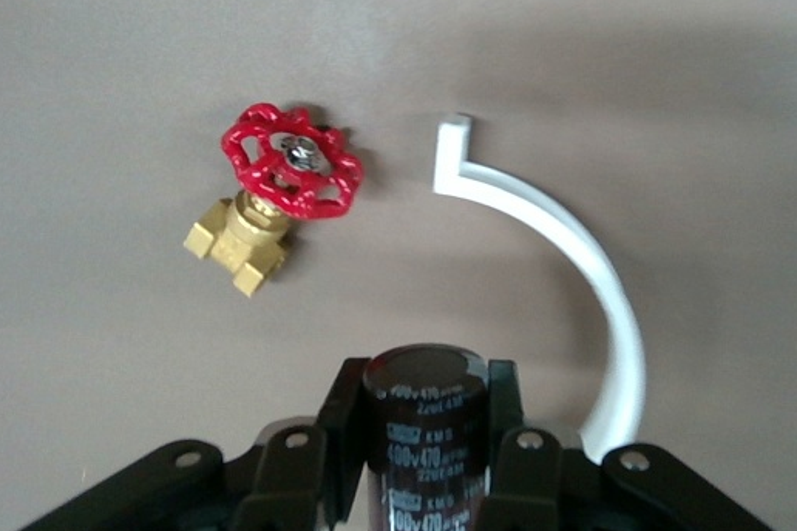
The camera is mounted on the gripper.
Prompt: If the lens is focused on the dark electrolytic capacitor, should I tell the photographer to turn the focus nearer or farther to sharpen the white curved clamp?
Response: farther

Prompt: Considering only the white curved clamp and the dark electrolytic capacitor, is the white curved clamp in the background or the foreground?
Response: the background

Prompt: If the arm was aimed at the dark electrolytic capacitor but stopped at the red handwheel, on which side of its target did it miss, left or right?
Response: left

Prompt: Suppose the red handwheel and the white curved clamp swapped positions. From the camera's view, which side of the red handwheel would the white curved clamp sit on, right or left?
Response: left

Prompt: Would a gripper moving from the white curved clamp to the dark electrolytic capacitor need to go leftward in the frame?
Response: yes

